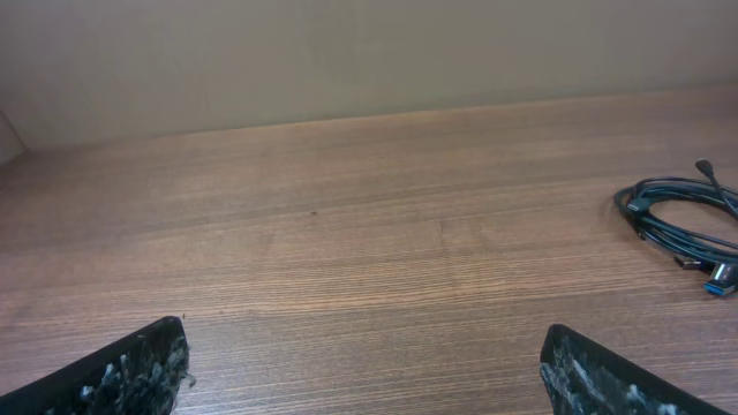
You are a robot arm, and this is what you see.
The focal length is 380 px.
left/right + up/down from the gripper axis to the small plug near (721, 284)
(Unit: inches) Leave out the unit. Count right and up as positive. (10.1, -3.8)
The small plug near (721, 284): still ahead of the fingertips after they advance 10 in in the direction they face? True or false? false
